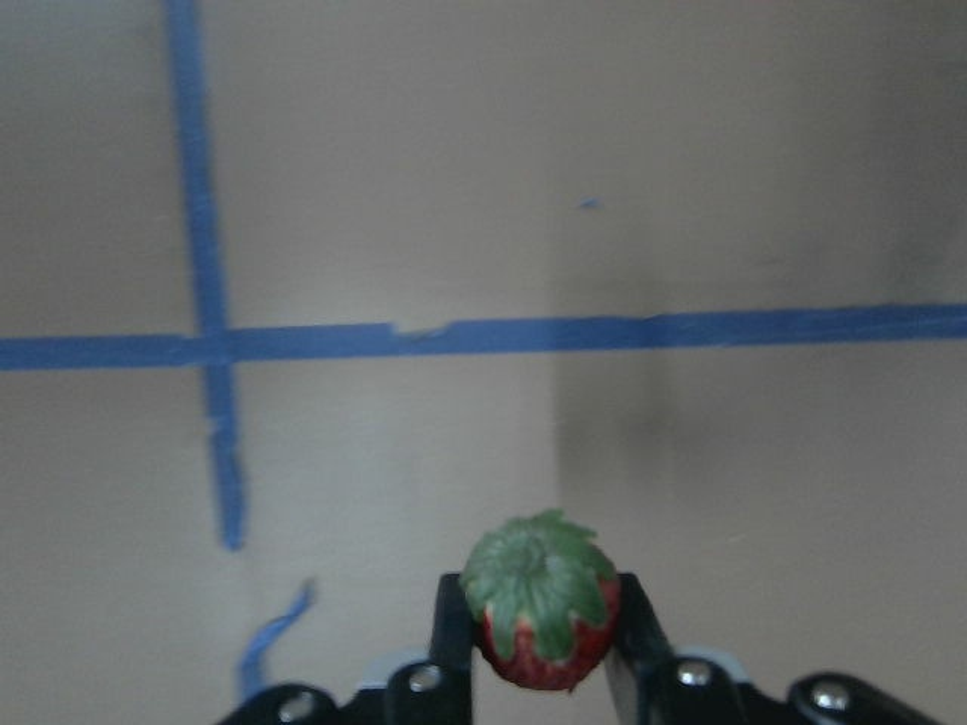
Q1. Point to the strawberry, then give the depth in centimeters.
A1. 541,600, 12.5 cm

